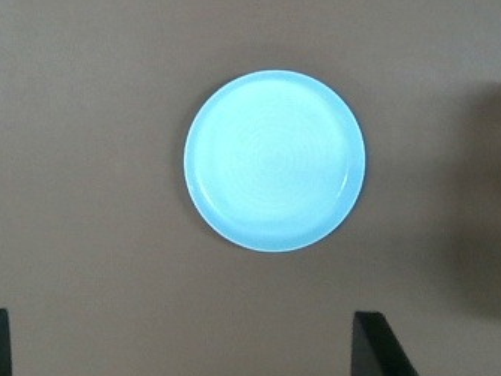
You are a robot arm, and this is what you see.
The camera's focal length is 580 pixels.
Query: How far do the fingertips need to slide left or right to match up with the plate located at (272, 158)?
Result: right 68 mm
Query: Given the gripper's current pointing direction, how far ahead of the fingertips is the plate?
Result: 443 mm
